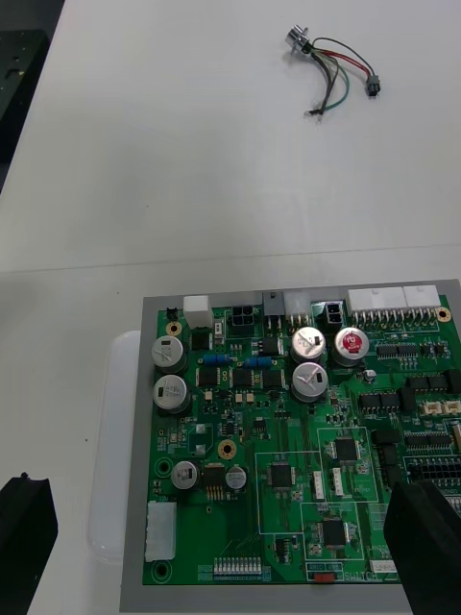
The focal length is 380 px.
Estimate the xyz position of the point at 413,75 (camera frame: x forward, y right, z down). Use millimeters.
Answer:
(543, 274, -339)

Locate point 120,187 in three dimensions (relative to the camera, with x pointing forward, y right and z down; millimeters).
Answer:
(490, -136, -157)

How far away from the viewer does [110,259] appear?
0.439m

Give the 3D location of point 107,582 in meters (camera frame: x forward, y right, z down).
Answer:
(0.297, -0.094, 0.218)

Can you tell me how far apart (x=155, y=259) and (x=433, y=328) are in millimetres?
305

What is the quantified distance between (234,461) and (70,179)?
0.456 metres

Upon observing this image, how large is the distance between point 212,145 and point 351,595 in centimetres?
49.6

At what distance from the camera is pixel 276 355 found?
212 mm

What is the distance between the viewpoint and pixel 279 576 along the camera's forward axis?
16.9cm

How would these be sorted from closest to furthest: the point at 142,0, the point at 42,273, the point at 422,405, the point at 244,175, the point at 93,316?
the point at 422,405
the point at 93,316
the point at 42,273
the point at 244,175
the point at 142,0

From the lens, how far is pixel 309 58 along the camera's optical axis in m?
0.582

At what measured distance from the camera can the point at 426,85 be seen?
0.531 meters

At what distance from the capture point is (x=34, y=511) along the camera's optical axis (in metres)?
0.089

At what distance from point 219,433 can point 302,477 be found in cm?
4.6

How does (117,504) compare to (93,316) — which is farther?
(93,316)

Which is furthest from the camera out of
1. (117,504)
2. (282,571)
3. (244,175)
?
(244,175)

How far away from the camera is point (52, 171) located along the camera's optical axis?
1.694 feet

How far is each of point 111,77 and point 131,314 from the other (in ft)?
1.436

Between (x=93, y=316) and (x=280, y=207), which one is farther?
(x=280, y=207)

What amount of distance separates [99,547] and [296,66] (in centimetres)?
65.0

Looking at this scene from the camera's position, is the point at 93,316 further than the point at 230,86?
No

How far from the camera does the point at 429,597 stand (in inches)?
3.22

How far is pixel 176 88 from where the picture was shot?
57.5 centimetres
